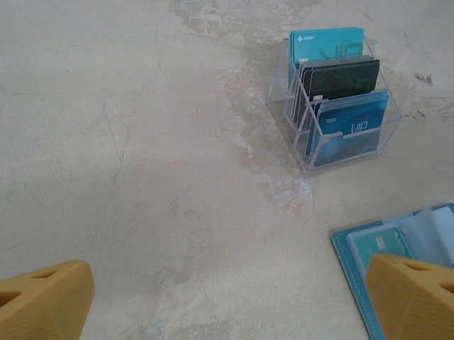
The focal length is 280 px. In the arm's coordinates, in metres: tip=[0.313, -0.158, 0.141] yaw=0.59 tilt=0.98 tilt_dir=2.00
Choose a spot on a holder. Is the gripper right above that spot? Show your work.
Holder: pixel (336, 139)
Spot straight below the gripper: (185, 296)
Error right in the picture ≈ 0.123 m
Error up in the picture ≈ 0.130 m
Picture right, in the arm's axes = (cos(yaw), sin(yaw)) = (cos(0.59), sin(0.59)) = (0.831, 0.556)
Picture up, in the arm's axes = (-sin(yaw), cos(yaw)) = (-0.556, 0.831)
Move = error right × picture right + error up × picture up = 0.123 × (0.831, 0.556) + 0.130 × (-0.556, 0.831) = (0.030, 0.176) m
Goal = tip + move = (0.313, -0.158) + (0.030, 0.176) = (0.343, 0.018) m
Length of the move = √(0.030² + 0.176²) = 0.179 m
Lined up (within 0.02 m)? 0.179 ≥ 0.02, so no
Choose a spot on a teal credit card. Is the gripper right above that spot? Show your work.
Teal credit card: pixel (384, 239)
Spot straight below the gripper: (185, 296)
Error right in the picture ≈ 0.175 m
Error up in the picture ≈ 0.050 m
Picture right, in the arm's axes = (cos(yaw), sin(yaw)) = (cos(0.59), sin(0.59)) = (0.831, 0.556)
Picture up, in the arm's axes = (-sin(yaw), cos(yaw)) = (-0.556, 0.831)
Move = error right × picture right + error up × picture up = 0.175 × (0.831, 0.556) + 0.050 × (-0.556, 0.831) = (0.118, 0.139) m
Goal = tip + move = (0.313, -0.158) + (0.118, 0.139) = (0.431, -0.019) m
Length of the move = √(0.118² + 0.139²) = 0.182 m
Lined up (within 0.02 m)? 0.182 ≥ 0.02, so no
